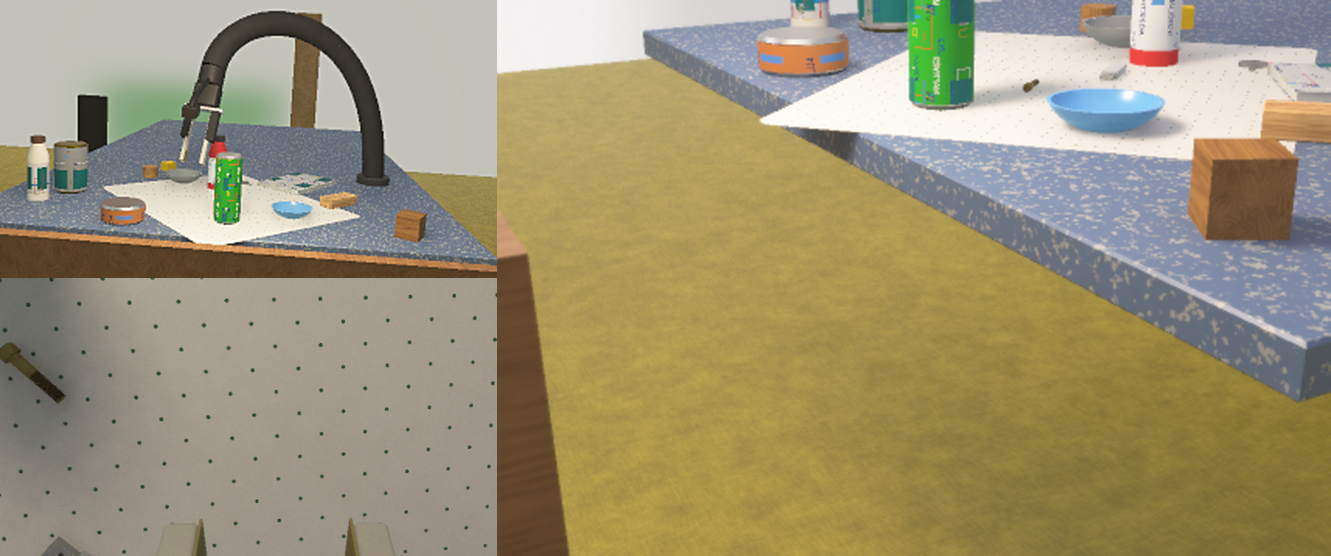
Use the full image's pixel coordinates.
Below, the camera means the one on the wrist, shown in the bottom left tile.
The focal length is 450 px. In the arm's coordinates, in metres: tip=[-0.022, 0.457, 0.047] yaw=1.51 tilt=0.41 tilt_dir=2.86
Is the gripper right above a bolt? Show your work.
Bolt: pixel (29, 371)
Going straight down, the gripper lands at: (258, 449)
Offset right in the image ≈ -0.090 m
Offset up in the image ≈ 0.037 m
Image right, in the arm's axes = (cos(yaw), sin(yaw)) = (cos(1.51), sin(1.51)) = (0.061, 0.998)
Image up, in the arm's axes = (-sin(yaw), cos(yaw)) = (-0.998, 0.061)
Move = offset right × image right + offset up × image up = -0.090 × (0.061, 0.998) + 0.037 × (-0.998, 0.061) = (-0.042, -0.088) m
Goal = tip + move = (-0.022, 0.457) + (-0.042, -0.088) = (-0.064, 0.369) m
Distance to move = √((-0.042)² + (-0.088)²) = 0.098 m
Lined up (within 0.02 m)? 0.098 ≥ 0.02, so no
